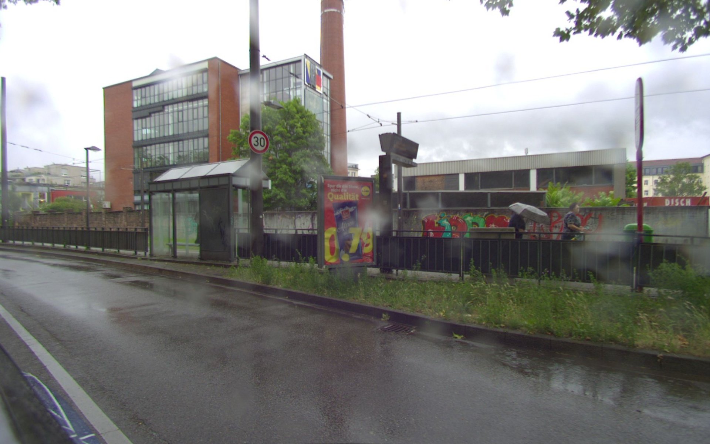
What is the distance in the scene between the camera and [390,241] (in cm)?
831

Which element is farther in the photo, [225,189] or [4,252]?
[4,252]

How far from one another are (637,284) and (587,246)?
0.90 metres

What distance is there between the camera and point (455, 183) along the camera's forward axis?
77.0ft

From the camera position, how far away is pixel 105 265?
1336 cm

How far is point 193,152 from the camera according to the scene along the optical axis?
39649 mm

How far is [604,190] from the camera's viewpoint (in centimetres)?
2005

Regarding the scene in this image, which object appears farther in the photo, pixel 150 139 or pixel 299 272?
pixel 150 139

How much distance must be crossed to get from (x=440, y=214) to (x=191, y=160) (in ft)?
105

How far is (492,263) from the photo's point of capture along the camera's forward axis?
7.20 metres

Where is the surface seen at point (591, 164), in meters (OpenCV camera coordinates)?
(13.27, -3.01, 20.27)

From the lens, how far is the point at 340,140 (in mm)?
7538

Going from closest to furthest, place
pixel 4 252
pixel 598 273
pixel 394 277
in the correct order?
pixel 598 273 → pixel 394 277 → pixel 4 252

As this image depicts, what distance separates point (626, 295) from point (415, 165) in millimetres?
5388

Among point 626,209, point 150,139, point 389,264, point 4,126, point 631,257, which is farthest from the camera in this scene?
point 150,139

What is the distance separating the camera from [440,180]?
23917mm

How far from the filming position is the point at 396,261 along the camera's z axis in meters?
8.16

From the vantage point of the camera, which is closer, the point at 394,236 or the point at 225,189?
the point at 394,236

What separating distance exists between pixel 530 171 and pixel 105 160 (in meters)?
48.3

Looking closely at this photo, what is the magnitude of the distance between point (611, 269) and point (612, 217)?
1131 centimetres

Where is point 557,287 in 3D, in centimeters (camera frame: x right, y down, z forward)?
(311, 97, 551)

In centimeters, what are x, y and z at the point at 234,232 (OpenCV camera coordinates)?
(-334, 33, 1074)

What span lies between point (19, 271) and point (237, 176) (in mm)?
7728
